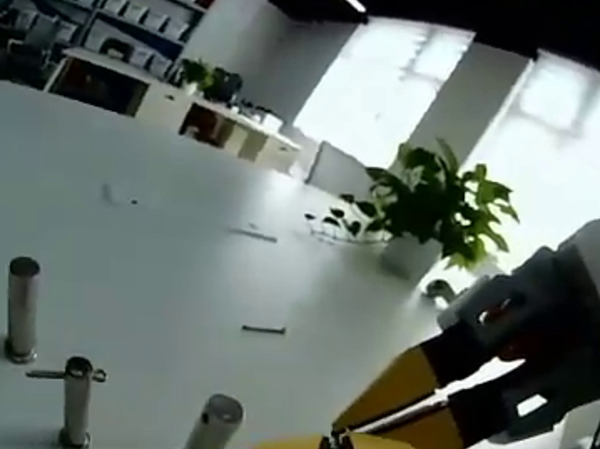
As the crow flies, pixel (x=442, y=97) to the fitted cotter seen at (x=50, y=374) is 3.19 m.
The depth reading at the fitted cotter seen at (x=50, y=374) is 0.11 m.
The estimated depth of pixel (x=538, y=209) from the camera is 2.13 m.
